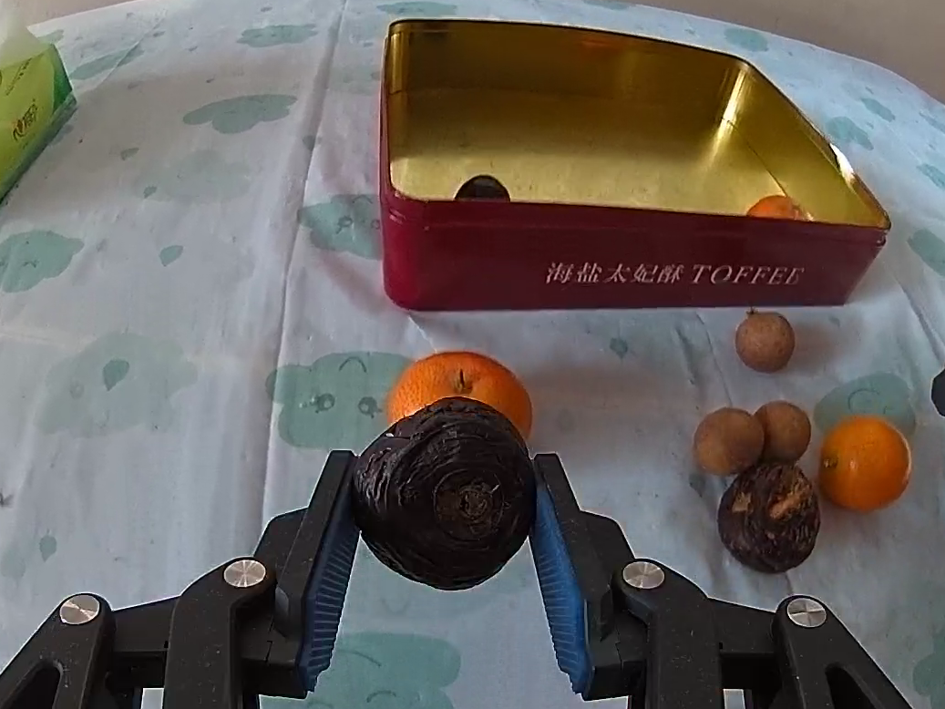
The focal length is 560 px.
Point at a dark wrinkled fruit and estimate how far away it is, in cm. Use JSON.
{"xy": [446, 483], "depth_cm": 10.1}
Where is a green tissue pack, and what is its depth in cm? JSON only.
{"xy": [0, 100], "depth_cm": 23.6}
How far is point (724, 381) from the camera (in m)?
0.198
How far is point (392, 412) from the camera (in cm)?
16.0
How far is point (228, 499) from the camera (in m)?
0.160
